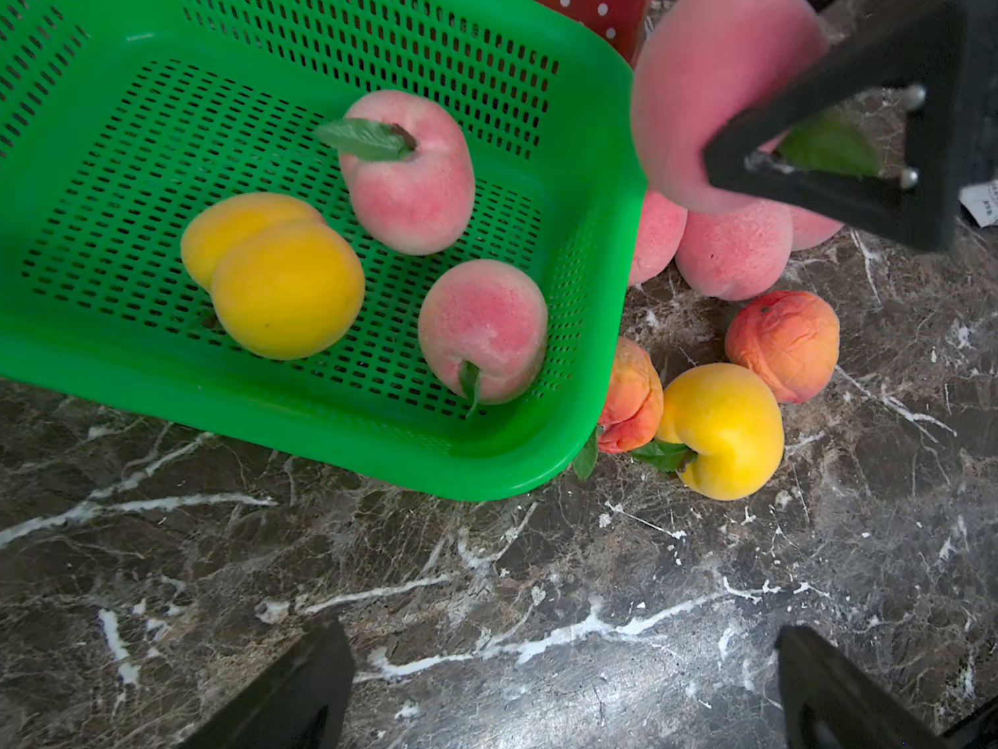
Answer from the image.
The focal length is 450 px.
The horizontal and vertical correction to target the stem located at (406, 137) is 8.4 cm to the left and 9.7 cm up.
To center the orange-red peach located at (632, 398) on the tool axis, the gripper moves 4.2 cm to the right and 3.1 cm down.
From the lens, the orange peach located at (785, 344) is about 29.9 cm away.
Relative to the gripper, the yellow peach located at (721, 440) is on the right.
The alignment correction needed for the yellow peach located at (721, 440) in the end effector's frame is 9.6 cm to the right and 5.5 cm down.
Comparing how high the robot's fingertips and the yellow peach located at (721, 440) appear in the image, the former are lower.
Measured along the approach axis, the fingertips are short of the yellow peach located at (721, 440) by 16.4 cm.
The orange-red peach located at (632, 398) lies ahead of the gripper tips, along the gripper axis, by 16.8 cm.
